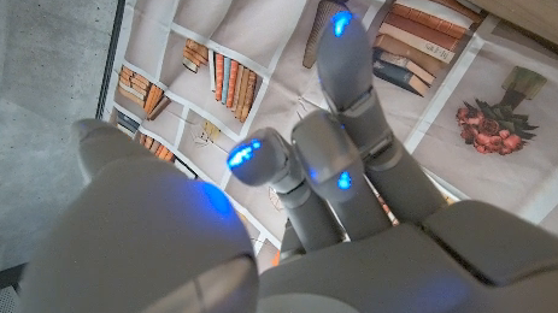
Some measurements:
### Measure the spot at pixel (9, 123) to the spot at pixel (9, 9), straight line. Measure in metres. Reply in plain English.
Taking depth into account, the spot at pixel (9, 123) and the spot at pixel (9, 9) are 0.299m apart.

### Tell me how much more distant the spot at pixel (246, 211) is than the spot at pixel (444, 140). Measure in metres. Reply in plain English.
Compared with the spot at pixel (444, 140), the spot at pixel (246, 211) is farther from the lens by 0.239m.

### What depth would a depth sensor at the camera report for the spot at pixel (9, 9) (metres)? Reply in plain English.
The spot at pixel (9, 9) appears at a camera distance of 0.734m.

